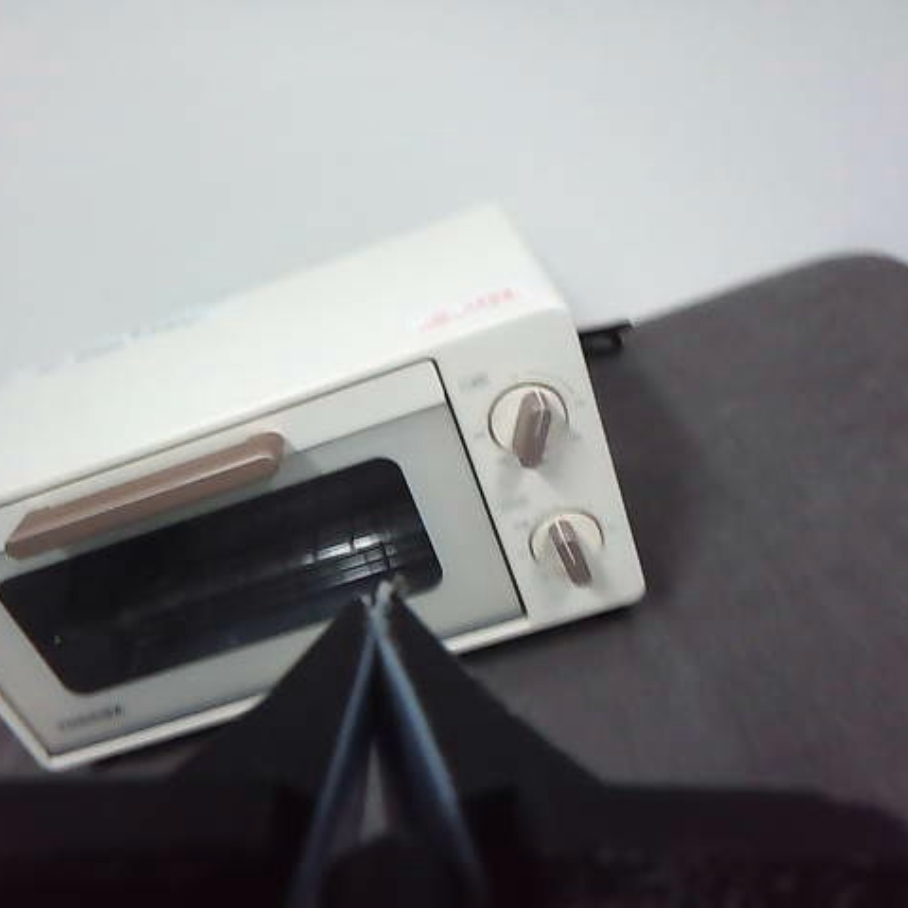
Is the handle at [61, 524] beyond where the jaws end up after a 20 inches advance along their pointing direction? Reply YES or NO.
NO

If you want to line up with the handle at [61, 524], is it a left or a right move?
left

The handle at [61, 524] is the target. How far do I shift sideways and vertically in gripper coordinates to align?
5.7 inches to the left; 3.9 inches down

